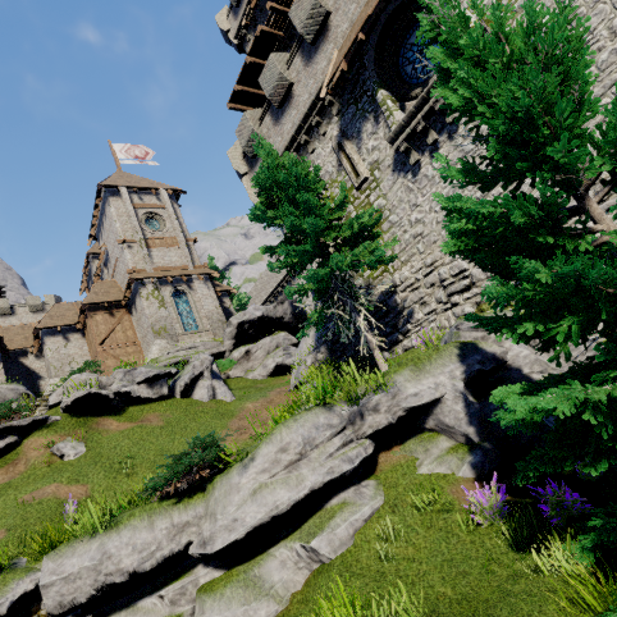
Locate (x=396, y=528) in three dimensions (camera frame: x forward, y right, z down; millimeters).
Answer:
(6731, 1470, 3714)

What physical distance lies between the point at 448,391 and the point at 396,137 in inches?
402

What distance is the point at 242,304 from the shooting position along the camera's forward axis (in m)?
40.7

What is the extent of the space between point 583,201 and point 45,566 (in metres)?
11.0

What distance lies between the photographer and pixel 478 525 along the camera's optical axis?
6231mm

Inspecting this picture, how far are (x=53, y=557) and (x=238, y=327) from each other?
2040 centimetres

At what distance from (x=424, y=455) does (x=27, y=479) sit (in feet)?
42.1

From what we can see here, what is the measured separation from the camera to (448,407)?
818 centimetres

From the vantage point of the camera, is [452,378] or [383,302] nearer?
[452,378]

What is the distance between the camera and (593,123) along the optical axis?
11.0 metres

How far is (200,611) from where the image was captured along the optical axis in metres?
7.05

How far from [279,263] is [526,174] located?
9.15 meters

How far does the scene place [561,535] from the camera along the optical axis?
4.98 meters

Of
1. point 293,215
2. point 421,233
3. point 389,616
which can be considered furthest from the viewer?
point 421,233

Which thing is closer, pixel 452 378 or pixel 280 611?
pixel 280 611

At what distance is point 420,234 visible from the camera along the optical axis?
49.9 ft

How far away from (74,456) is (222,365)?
37.8ft

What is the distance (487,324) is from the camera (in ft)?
16.9

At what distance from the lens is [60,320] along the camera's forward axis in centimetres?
3187

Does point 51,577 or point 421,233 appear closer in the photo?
point 51,577

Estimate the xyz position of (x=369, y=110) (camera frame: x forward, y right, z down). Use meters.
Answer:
(16.40, 2.31, -7.56)

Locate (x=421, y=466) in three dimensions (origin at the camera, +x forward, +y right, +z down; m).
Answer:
(7.95, 2.22, 3.13)

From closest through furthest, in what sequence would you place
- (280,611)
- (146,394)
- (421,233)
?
(280,611) → (421,233) → (146,394)
